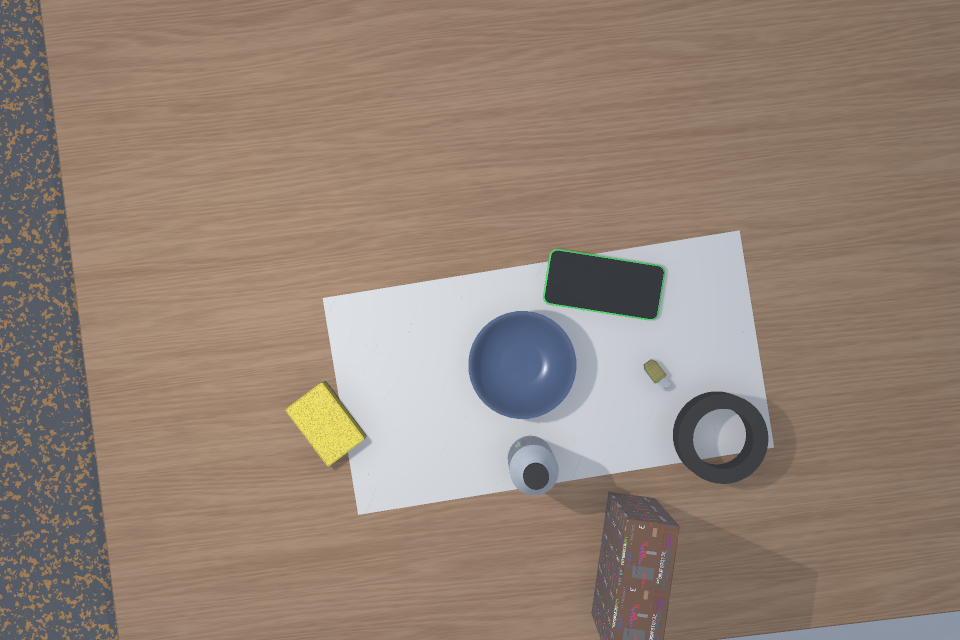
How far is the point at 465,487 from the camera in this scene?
5.576ft

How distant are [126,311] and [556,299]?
21.83 inches

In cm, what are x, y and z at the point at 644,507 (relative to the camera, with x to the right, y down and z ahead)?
(20.0, 22.8, 160.0)

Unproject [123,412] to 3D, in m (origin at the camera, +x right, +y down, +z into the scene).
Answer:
(-0.460, 0.119, 1.699)

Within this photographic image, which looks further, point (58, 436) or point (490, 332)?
point (58, 436)

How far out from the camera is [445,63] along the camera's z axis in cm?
169.2

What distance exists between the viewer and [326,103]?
1693 mm

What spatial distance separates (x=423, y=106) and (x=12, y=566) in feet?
4.022

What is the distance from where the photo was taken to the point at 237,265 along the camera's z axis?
1696 millimetres

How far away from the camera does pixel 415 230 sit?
1695 millimetres

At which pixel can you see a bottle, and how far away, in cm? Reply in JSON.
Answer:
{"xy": [532, 465], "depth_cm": 152.0}

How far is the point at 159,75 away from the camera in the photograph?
1692 millimetres

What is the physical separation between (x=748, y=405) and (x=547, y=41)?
530mm

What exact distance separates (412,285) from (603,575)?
0.438 metres

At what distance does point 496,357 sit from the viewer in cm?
169.2

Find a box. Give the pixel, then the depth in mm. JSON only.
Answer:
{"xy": [634, 569], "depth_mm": 1489}

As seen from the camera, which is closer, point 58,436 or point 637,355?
point 637,355

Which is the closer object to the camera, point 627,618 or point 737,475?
point 627,618

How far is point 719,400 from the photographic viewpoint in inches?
64.95
